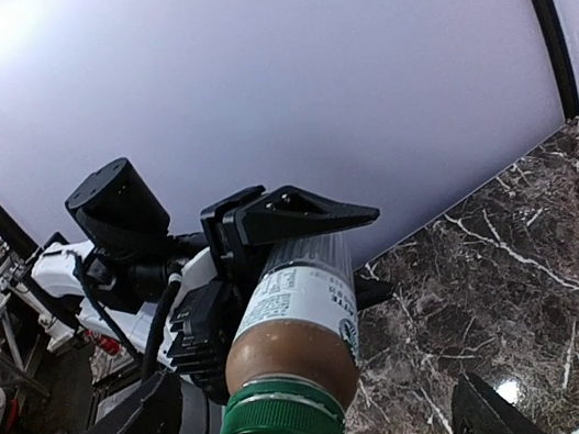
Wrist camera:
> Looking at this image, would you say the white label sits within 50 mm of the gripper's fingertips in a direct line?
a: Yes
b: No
b: No
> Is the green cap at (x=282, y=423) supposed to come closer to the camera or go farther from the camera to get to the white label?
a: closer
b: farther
b: farther
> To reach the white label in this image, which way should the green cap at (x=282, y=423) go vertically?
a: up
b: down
a: up
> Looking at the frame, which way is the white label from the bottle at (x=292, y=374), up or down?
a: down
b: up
b: up
